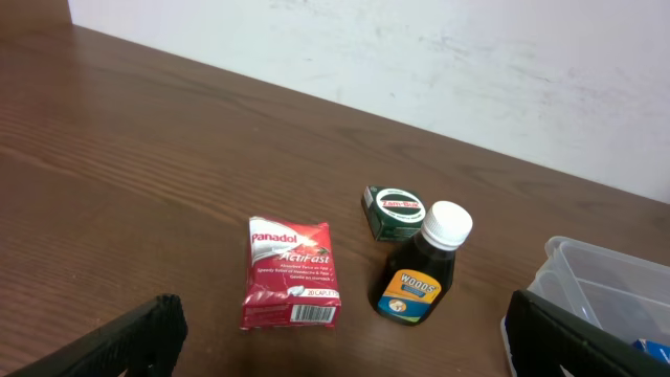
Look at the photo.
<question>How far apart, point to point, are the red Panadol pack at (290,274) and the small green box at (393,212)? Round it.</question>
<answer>6 in</answer>
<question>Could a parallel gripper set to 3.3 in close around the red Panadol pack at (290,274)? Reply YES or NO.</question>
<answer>YES</answer>
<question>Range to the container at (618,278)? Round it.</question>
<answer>10 in</answer>
